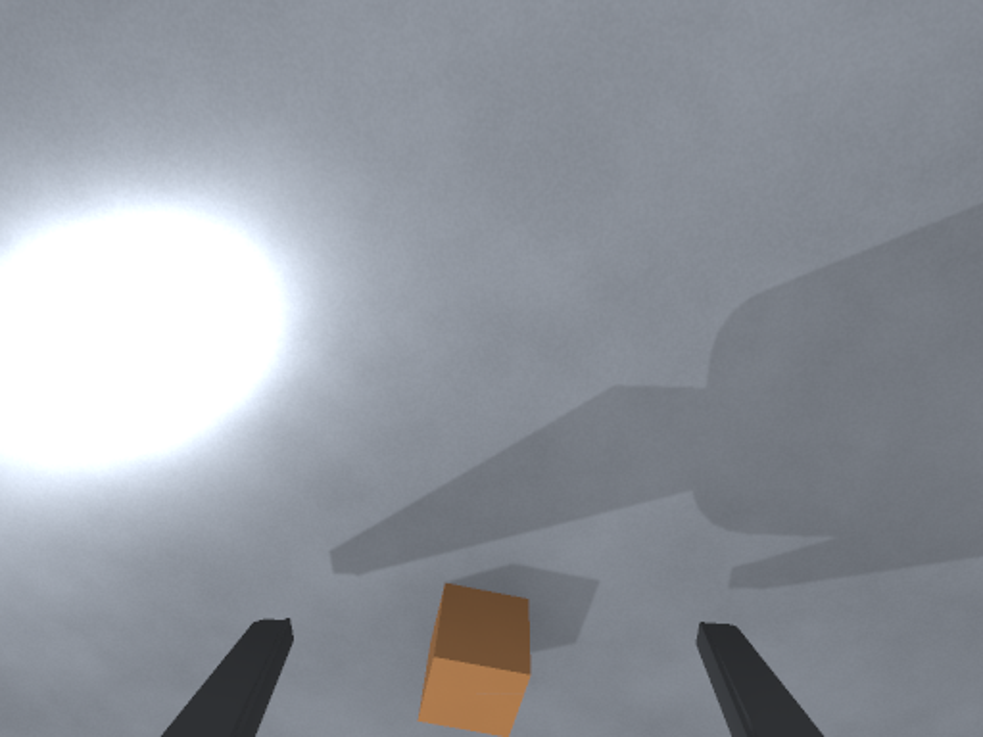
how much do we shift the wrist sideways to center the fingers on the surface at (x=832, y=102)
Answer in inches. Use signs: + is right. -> 2.4
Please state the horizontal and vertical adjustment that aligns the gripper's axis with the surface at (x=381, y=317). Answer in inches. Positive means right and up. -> -1.0, 2.9
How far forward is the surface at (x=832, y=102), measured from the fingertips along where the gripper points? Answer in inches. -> 0.4
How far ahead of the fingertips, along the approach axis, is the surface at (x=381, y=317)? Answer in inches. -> 0.6
